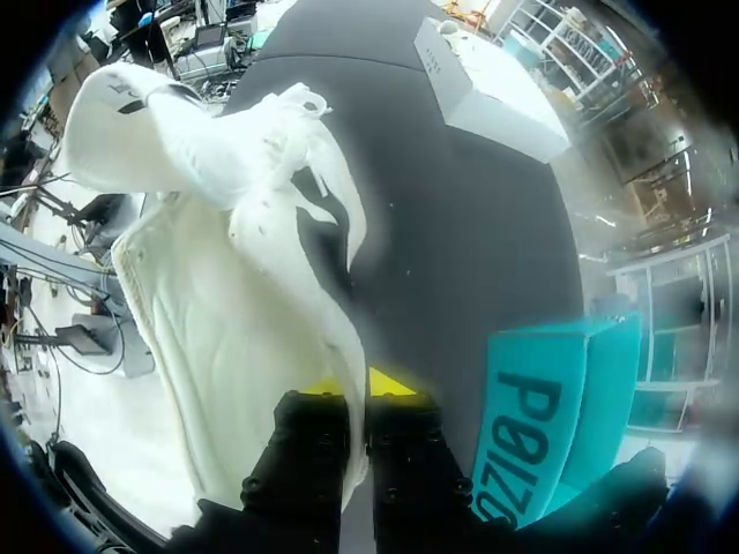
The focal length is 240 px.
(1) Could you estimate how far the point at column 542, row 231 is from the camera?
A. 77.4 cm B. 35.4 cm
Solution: B
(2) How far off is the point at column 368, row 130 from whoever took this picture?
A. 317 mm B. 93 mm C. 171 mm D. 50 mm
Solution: A
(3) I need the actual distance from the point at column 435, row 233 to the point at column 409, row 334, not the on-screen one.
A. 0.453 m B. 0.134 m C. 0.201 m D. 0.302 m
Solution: B
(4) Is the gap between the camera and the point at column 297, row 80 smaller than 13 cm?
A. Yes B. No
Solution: B
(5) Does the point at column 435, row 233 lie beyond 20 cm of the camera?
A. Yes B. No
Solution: A
